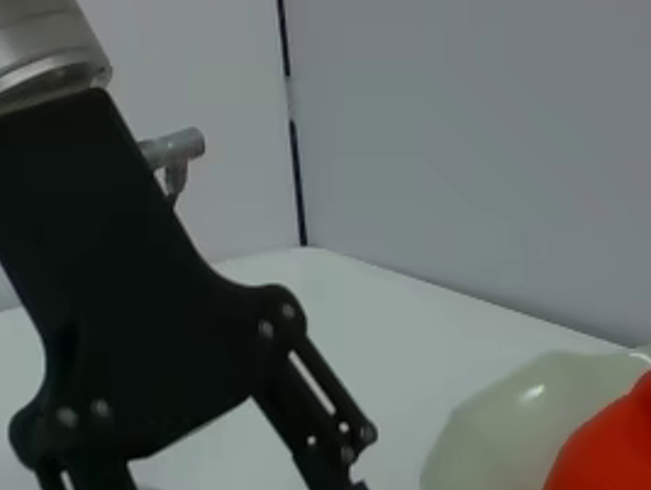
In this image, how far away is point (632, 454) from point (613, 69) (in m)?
0.294

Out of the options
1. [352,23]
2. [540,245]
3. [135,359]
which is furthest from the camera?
[352,23]

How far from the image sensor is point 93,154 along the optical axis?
362 millimetres

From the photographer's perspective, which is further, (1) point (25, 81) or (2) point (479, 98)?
(2) point (479, 98)

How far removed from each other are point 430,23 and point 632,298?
0.663 feet

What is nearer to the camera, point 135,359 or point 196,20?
point 135,359

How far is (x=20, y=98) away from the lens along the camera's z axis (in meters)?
0.360

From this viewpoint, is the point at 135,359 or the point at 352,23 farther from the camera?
the point at 352,23

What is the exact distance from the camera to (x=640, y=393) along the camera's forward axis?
0.463 meters

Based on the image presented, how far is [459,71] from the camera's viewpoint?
807mm

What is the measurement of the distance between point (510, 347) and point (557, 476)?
0.877ft

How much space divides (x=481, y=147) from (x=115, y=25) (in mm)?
250

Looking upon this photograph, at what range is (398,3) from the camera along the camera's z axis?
844mm

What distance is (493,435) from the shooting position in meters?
0.503

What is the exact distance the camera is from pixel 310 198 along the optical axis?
0.972 metres

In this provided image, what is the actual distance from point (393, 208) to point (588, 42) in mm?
208

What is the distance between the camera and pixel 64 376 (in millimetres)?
348

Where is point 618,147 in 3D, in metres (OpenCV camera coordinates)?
(0.138, -0.046, 0.707)

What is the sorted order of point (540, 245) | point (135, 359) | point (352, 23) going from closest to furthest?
point (135, 359), point (540, 245), point (352, 23)

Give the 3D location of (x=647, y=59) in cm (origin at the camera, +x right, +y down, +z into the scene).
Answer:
(14.5, -8.3, 68.1)

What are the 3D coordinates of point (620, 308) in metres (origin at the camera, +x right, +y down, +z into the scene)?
(0.144, 0.031, 0.725)

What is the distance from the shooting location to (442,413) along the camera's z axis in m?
0.655

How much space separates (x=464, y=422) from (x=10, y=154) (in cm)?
20.6
